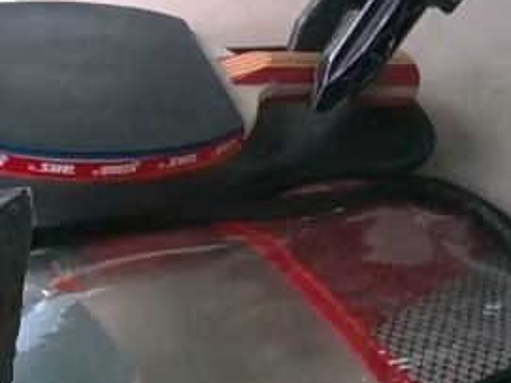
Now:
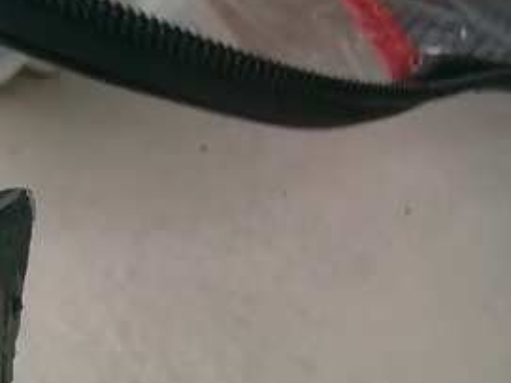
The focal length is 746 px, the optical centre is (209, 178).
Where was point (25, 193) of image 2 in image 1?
on the gripper
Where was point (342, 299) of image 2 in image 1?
out of view
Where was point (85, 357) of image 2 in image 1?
out of view
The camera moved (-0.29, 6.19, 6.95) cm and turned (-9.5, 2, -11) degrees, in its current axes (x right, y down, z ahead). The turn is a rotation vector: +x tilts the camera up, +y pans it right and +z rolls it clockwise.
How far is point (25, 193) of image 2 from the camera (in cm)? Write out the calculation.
Same point in image 1: it moves with the camera, so can't triangulate
Estimated depth ≈ 10.0 cm
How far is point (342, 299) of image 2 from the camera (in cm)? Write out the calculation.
Same point in image 1: out of view, so can't triangulate
Estimated depth ≈ 17.7 cm
